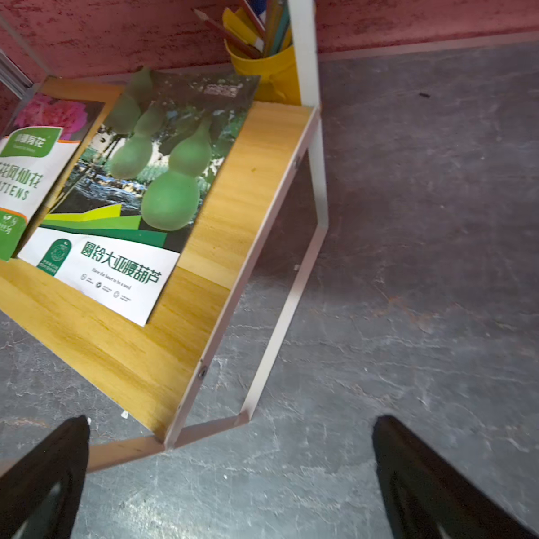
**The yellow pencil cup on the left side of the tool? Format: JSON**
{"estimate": false}

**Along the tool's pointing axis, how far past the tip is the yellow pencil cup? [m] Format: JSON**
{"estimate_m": 0.278}

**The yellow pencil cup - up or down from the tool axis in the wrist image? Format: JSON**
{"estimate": "up"}

